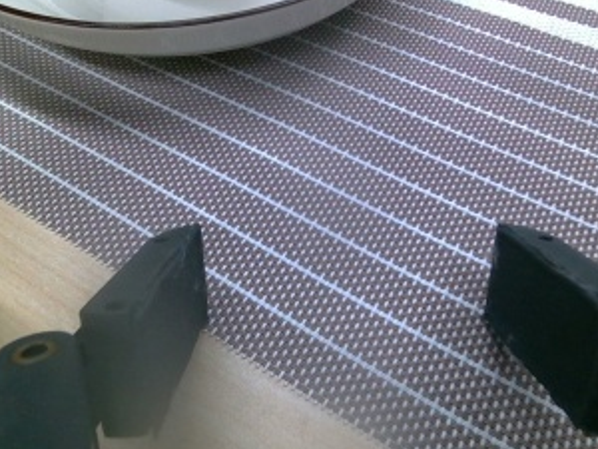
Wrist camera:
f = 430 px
camera-to-spot at pixel x=126, y=86 distance ... 14.8 cm.
depth of the striped mat at x=387, y=168 ... 12.7 cm.
the spot at pixel x=313, y=442 vs the spot at pixel x=270, y=266 nearer camera ... The spot at pixel x=313, y=442.
depth difference (the spot at pixel x=72, y=250 farther than the spot at pixel x=182, y=440) ... 2.4 cm.
